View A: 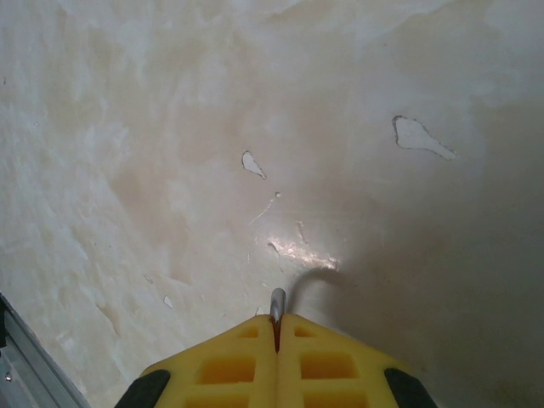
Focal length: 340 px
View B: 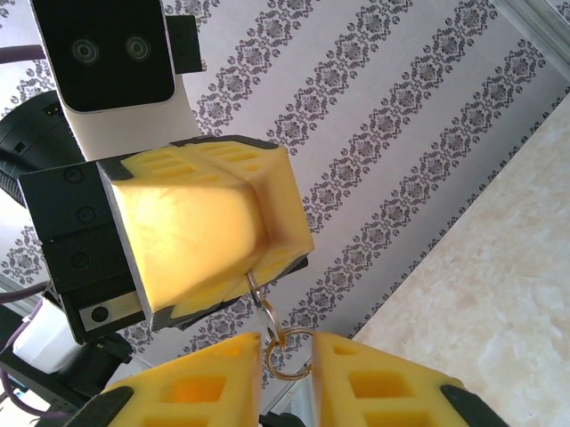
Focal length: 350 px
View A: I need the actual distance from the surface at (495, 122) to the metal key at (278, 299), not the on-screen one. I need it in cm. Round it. approximately 8 centimeters
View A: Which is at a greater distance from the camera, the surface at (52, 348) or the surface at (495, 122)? the surface at (52, 348)
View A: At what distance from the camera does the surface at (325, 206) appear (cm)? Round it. approximately 10 centimeters
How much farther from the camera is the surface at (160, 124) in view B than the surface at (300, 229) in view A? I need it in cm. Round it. 4 centimeters
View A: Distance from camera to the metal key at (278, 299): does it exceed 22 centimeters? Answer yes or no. no
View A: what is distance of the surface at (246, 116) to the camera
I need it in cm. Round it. approximately 11 centimeters
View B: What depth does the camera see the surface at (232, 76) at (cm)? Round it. approximately 64 centimeters
